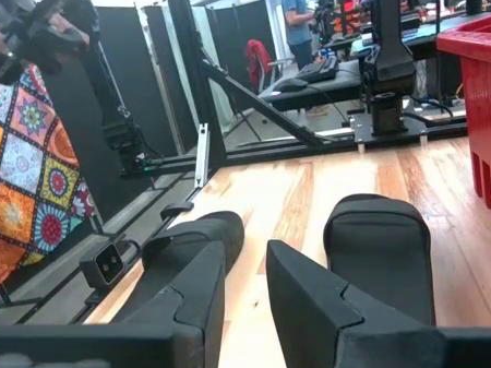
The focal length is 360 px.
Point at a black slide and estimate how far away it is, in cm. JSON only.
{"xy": [375, 233], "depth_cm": 35.6}
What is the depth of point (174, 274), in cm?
39.7
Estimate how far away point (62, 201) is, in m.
2.43
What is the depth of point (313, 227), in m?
0.48
